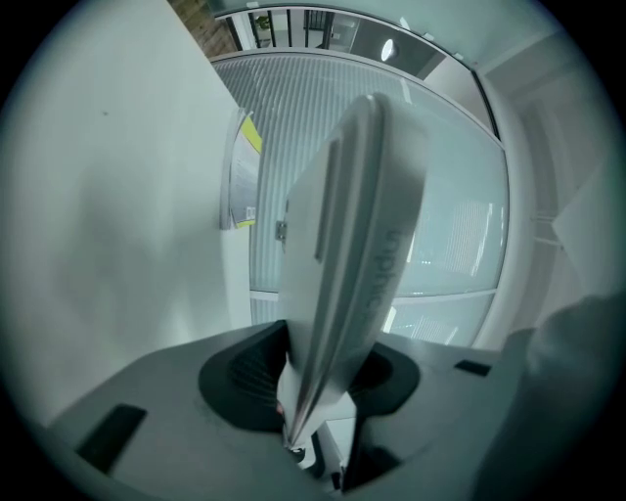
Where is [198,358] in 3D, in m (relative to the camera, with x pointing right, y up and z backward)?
(-0.053, -0.050, -0.048)

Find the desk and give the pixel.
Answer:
(109,216)

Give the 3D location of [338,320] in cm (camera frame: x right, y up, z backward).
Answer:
(1.0, -2.8, -5.4)

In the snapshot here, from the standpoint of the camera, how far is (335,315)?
5.4 centimetres

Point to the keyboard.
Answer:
(342, 255)

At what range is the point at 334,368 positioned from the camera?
0.200 feet

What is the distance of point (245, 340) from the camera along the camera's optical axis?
0.071 meters

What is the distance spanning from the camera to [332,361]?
0.195ft

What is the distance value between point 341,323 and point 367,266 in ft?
0.083

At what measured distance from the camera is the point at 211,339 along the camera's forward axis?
0.213 feet

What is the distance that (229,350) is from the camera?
5.9 centimetres

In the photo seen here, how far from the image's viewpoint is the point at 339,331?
5.5 centimetres

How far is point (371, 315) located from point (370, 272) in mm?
20

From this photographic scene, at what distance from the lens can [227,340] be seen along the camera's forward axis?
0.067 metres
